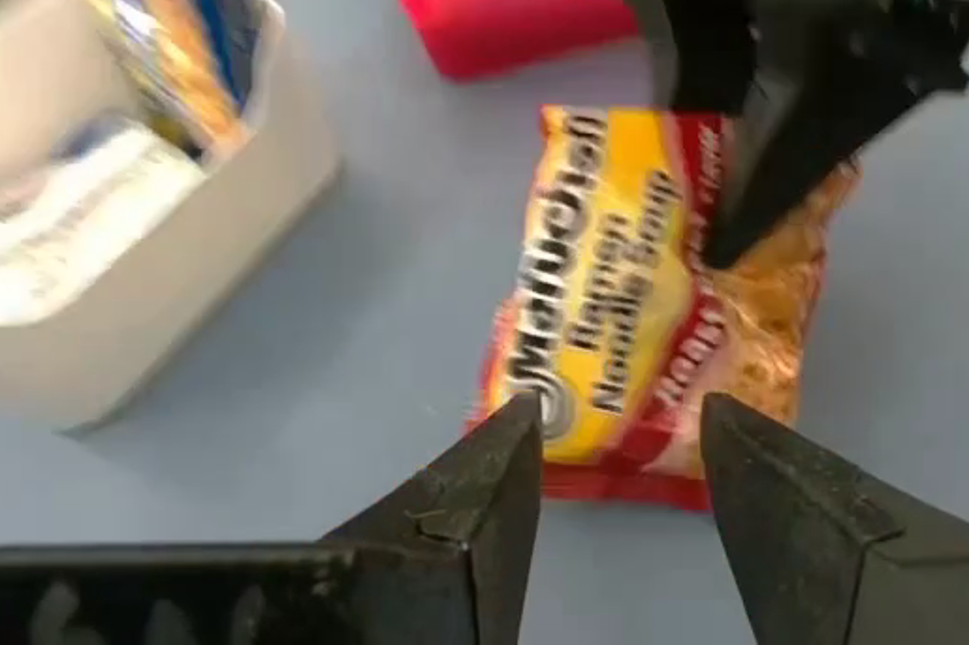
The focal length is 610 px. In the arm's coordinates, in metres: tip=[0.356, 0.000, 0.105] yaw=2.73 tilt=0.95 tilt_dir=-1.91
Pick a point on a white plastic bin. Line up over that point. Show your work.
White plastic bin: pixel (55, 371)
Going straight down, the gripper lands at: (634, 555)
Gap right in the picture ≈ -0.209 m
Gap up in the picture ≈ 0.061 m
Picture right, in the arm's axes = (cos(yaw), sin(yaw)) = (cos(2.73), sin(2.73)) = (-0.916, 0.400)
Picture up, in the arm's axes = (-sin(yaw), cos(yaw)) = (-0.400, -0.916)
Move = gap right × picture right + gap up × picture up = -0.209 × (-0.916, 0.400) + 0.061 × (-0.400, -0.916) = (0.167, -0.139) m
Target = tip + move = (0.356, 0.000) + (0.167, -0.139) = (0.523, -0.139) m
Distance to move = √(0.167² + (-0.139)²) = 0.217 m
Lined up already (within 0.02 m)? 0.217 ≥ 0.02, so no
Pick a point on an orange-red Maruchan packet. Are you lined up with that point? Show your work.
Orange-red Maruchan packet: pixel (635, 331)
Going straight down, the gripper lands at: (634, 555)
Gap right in the picture ≈ 0.004 m
Gap up in the picture ≈ 0.044 m
Picture right, in the arm's axes = (cos(yaw), sin(yaw)) = (cos(2.73), sin(2.73)) = (-0.916, 0.400)
Picture up, in the arm's axes = (-sin(yaw), cos(yaw)) = (-0.400, -0.916)
Move = gap right × picture right + gap up × picture up = 0.004 × (-0.916, 0.400) + 0.044 × (-0.400, -0.916) = (-0.021, -0.039) m
Target = tip + move = (0.356, 0.000) + (-0.021, -0.039) = (0.335, -0.039) m
Distance to move = √((-0.021)² + (-0.039)²) = 0.044 m
Lined up (within 0.02 m)? 0.044 ≥ 0.02, so no
